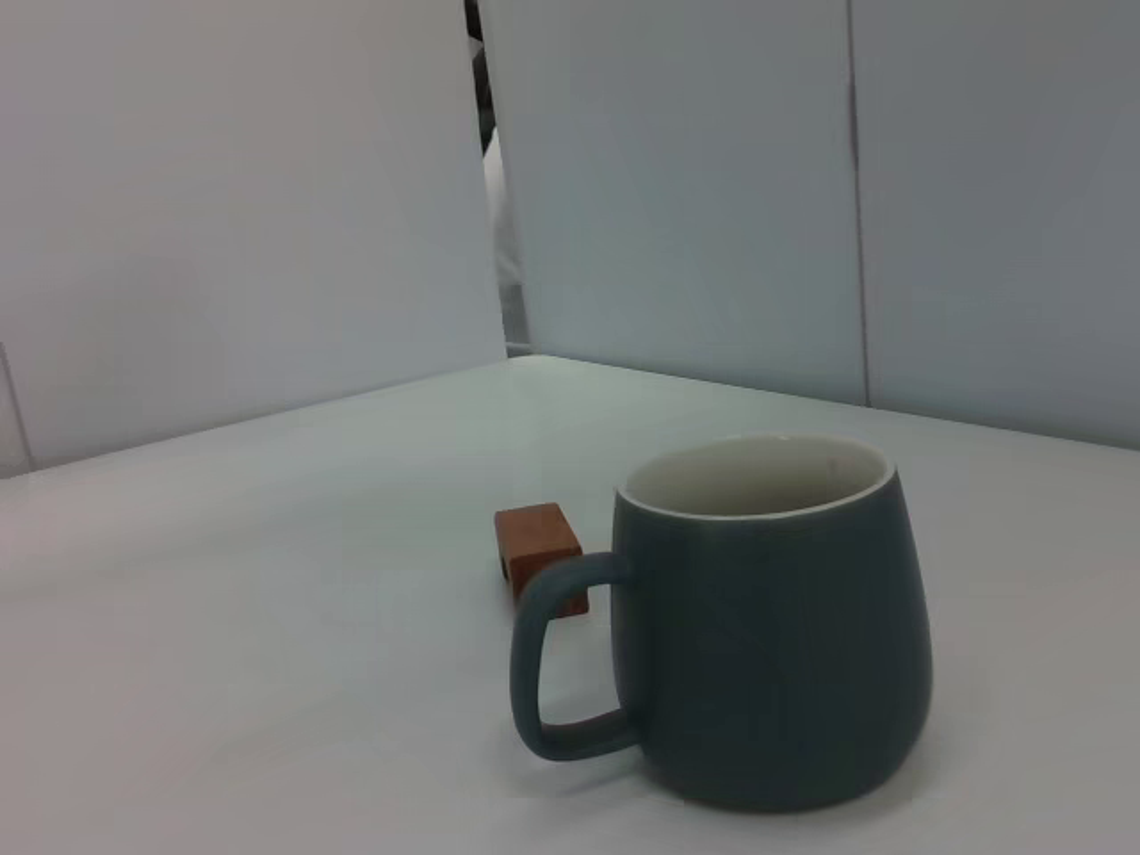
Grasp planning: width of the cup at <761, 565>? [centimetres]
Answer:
About 11.3 centimetres
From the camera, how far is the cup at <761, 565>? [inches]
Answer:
About 10.7 inches
